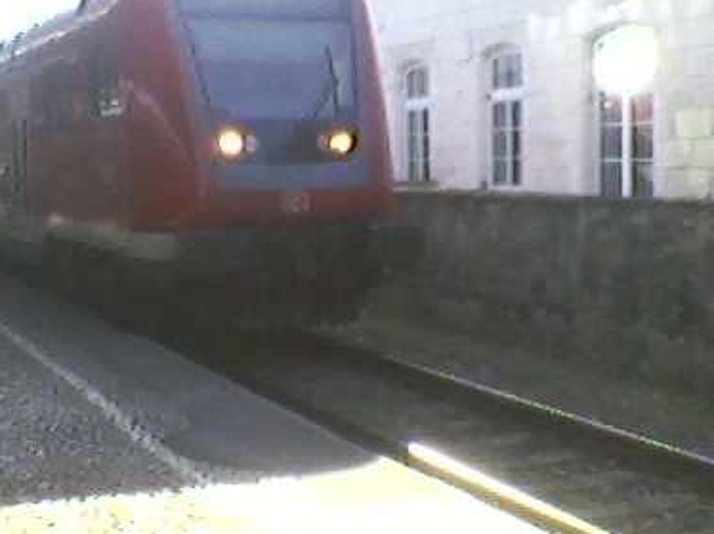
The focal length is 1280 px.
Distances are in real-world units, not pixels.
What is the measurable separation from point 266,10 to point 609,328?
352 cm

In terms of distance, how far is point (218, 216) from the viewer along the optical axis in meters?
8.70

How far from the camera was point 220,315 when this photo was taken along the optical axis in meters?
9.68

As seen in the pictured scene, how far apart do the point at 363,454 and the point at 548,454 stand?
1466mm

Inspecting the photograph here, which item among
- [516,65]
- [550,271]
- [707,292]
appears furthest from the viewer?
[516,65]

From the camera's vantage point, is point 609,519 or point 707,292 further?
point 707,292

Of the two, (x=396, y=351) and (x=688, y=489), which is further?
(x=396, y=351)

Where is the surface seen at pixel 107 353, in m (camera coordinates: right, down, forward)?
(-1.78, 0.62, 9.09)

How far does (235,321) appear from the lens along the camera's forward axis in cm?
959

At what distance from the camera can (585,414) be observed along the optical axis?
845 centimetres

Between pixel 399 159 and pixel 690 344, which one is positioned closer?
pixel 690 344

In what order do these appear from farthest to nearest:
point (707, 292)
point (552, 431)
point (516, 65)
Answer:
point (516, 65), point (707, 292), point (552, 431)

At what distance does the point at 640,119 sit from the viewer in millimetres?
13687

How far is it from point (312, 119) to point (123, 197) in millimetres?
1503

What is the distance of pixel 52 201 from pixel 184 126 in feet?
9.89

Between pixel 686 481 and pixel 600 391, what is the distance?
271 cm

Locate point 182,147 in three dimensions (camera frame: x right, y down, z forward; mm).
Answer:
(-1193, -815, 8654)

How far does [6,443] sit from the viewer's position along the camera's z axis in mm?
6398

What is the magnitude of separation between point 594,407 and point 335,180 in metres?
2.39

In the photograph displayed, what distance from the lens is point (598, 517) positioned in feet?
19.8

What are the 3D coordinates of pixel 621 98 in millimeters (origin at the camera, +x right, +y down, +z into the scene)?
(2850, -1827, 13894)

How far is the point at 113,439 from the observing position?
647cm

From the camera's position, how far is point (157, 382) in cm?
806
